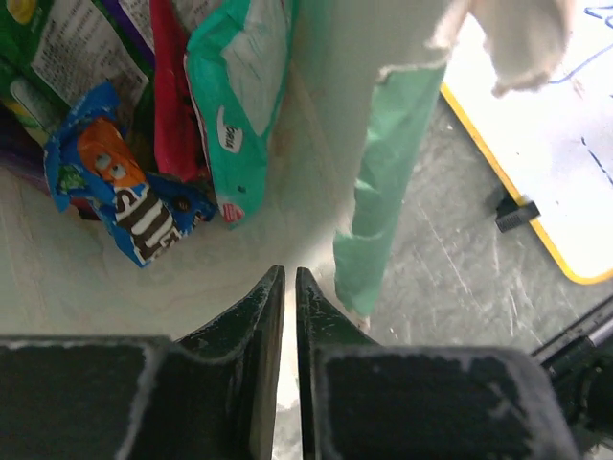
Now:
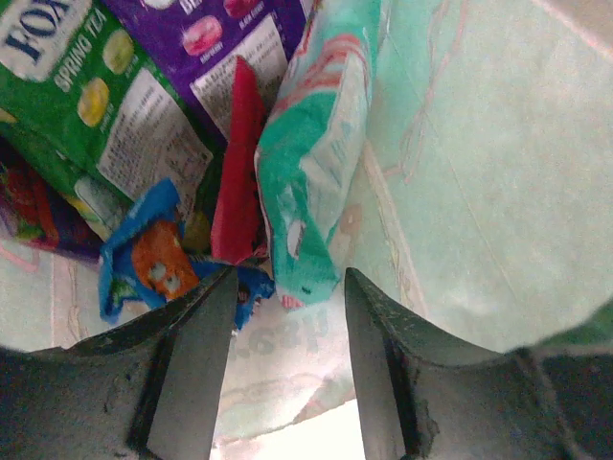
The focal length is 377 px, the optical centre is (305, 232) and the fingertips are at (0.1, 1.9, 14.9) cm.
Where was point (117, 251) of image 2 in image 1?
[62, 142]
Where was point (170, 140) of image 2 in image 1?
[104, 56]
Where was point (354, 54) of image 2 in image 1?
out of view
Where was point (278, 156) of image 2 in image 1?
[202, 53]
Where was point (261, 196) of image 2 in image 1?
[191, 90]
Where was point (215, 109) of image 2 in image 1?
[146, 29]
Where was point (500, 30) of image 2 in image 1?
out of view
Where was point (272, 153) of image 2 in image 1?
[196, 51]
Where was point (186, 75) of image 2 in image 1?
out of view
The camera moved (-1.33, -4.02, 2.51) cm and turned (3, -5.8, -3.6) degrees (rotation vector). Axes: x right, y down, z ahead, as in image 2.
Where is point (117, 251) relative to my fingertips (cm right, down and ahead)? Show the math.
Match in image 1: (62, 142)
Lens distortion: small
Without the rotation = (62, 142) rotated by (-3, 5.8, 3.6) degrees = (120, 154)
Shift in y = 154 - 251 = -97 px
Pixels from centre = 154 - 232 = -78 px
Depth = (focal length * move down - pixels from centre * move ahead) / shift = (377 * (-4.02) - (-78) * 2.51) / (-97) = (-1515.54 - (-195.78)) / (-97) = -1319.76 / (-97) = 13.6 cm
Right of the camera = (x - centre x) * depth / focal length = (117 - 305) * 13.6 / 377 = -6.8 cm
Down from the camera = (y - centre y) * depth / focal length = (251 - 232) * 13.6 / 377 = 0.7 cm
From the fingertips = (right, down, depth) - fingertips = (-6.8, 0.7, 13.6) - (0.1, 1.9, 14.9) = (-6.9, -1.2, -1.3) cm
Is that point where the fingertips would close? no
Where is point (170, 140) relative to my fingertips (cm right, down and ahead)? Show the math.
Match in image 1: (104, 56)
Lens distortion: small
Without the rotation = (104, 56) rotated by (-3, 5.8, 3.6) degrees = (164, 76)
Shift in y = 76 - 140 = -64 px
Pixels from centre = 76 - 232 = -156 px
Depth = (focal length * move down - pixels from centre * move ahead) / shift = (377 * (-4.02) - (-156) * 2.51) / (-64) = (-1515.54 - (-391.56)) / (-64) = -1123.98 / (-64) = 17.6 cm
Right of the camera = (x - centre x) * depth / focal length = (170 - 305) * 17.6 / 377 = -6.3 cm
Down from the camera = (y - centre y) * depth / focal length = (140 - 232) * 17.6 / 377 = -4.3 cm
From the fingertips = (right, down, depth) - fingertips = (-6.3, -4.3, 17.6) - (0.1, 1.9, 14.9) = (-6.4, -6.2, 2.7) cm
Is that point where the fingertips would close? no
